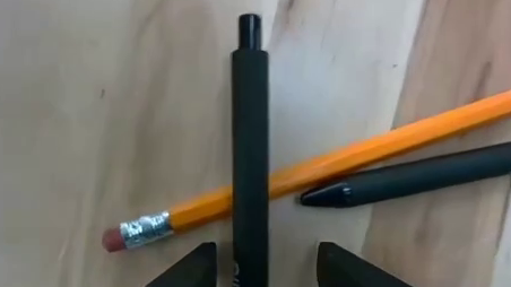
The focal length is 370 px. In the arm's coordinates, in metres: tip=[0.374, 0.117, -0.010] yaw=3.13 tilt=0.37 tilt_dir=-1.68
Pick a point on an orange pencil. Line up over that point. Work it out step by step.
Orange pencil: at (352, 162)
Where the gripper would land: (274, 262)
Error right in the picture ≈ 0.023 m
Error up in the picture ≈ 0.029 m
Picture right, in the arm's axes = (cos(yaw), sin(yaw)) = (cos(3.13), sin(3.13)) = (-1.000, 0.012)
Picture up, in the arm's axes = (-sin(yaw), cos(yaw)) = (-0.012, -1.000)
Move = error right × picture right + error up × picture up = 0.023 × (-1.000, 0.012) + 0.029 × (-0.012, -1.000) = (-0.023, -0.029) m
New position = tip + move = (0.374, 0.117) + (-0.023, -0.029) = (0.351, 0.088) m
Length of the move = √((-0.023)² + (-0.029)²) = 0.037 m
Already lined up (within 0.02 m)? 0.037 ≥ 0.02, so no
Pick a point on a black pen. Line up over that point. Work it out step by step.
Black pen: at (250, 196)
Where the gripper would land: (274, 262)
Error right in the picture ≈ -0.008 m
Error up in the picture ≈ 0.020 m
Picture right, in the arm's axes = (cos(yaw), sin(yaw)) = (cos(3.13), sin(3.13)) = (-1.000, 0.012)
Picture up, in the arm's axes = (-sin(yaw), cos(yaw)) = (-0.012, -1.000)
Move = error right × picture right + error up × picture up = -0.008 × (-1.000, 0.012) + 0.020 × (-0.012, -1.000) = (0.008, -0.020) m
New position = tip + move = (0.374, 0.117) + (0.008, -0.020) = (0.382, 0.097) m
Length of the move = √(0.008² + (-0.020)²) = 0.022 m
Already lined up (within 0.02 m)? 0.022 ≥ 0.02, so no
